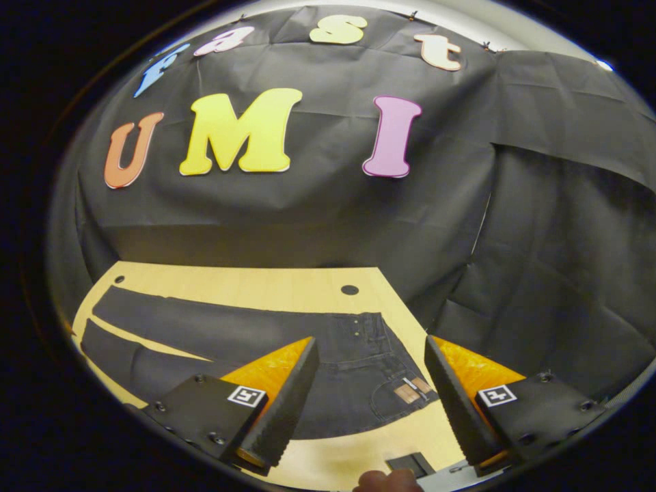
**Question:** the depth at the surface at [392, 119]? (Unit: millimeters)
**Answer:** about 641 mm

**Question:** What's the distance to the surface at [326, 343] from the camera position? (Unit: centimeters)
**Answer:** about 42.3 cm

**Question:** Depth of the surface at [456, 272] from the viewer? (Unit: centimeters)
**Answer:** about 84.6 cm

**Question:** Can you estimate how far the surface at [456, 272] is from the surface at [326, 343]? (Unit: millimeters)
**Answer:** about 723 mm

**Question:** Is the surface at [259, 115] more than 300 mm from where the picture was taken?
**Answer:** yes

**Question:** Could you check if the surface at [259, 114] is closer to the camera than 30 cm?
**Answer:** no

